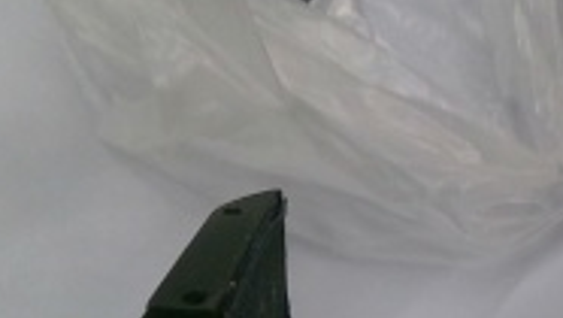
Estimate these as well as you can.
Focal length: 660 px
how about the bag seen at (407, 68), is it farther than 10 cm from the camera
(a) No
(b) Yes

(b) Yes

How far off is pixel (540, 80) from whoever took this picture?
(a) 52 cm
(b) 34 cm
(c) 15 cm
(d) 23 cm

(d) 23 cm

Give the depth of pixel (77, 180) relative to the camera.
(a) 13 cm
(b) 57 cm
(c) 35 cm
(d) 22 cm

(d) 22 cm

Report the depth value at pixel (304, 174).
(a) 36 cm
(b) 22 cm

(b) 22 cm

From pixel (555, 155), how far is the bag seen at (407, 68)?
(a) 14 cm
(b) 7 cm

(b) 7 cm

